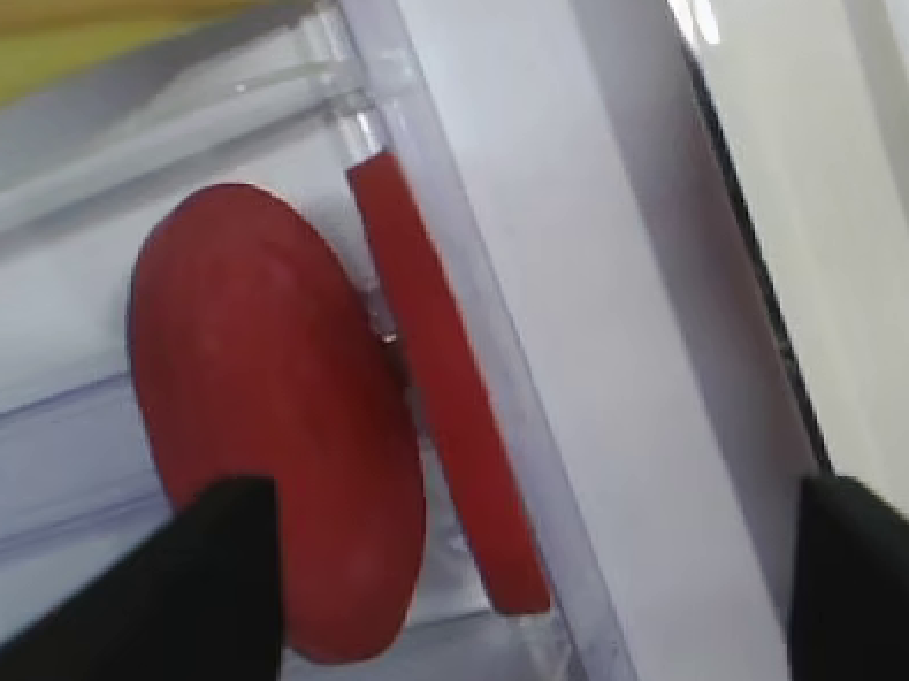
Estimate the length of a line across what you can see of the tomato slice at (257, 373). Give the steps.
Physical span ≈ 8.1 cm
Edge pixels: (188, 200), (370, 655)
Apparent span = √((370 - 188)² + (655 - 200)²) = 490 px
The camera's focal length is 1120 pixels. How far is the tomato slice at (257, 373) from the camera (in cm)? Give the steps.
Depth = focal length × physical span / apparent span = 1120 × 8.1 / 490 = 18.5 cm
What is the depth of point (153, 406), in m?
0.16
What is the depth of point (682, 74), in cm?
21.7
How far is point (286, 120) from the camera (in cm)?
23.5
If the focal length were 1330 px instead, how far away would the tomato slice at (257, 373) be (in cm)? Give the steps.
Depth = focal length × physical span / apparent span = 1330 × 8.1 / 490 = 22.0 cm
